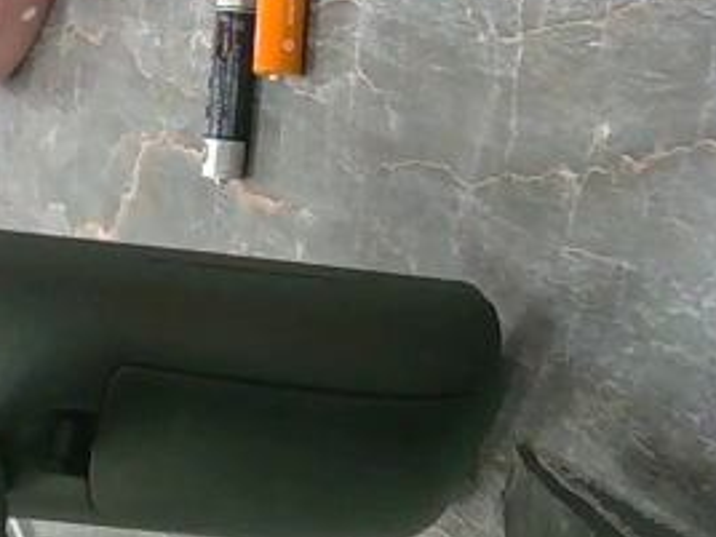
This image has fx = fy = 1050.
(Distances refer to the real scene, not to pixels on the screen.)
Based on this photo, what's the distance between pixel (84,431) and pixel (209,327)? Roughly is fine.
Just about 2 cm.
Distance from pixel (1,420) to pixel (300,383)? Roughly is fine.
~4 cm
What's the spatial distance between pixel (57,511) and pixel (249,52)? Roughly is fine.
Best guess: 13 cm.
Work out how far pixel (209,327) is from the camera's viewpoint. Roughly is fine.
15 cm.
Tell me how far into the scene pixel (140,150) sits, measured from the camera. Roughly is fine.
The camera is 30 cm from pixel (140,150).
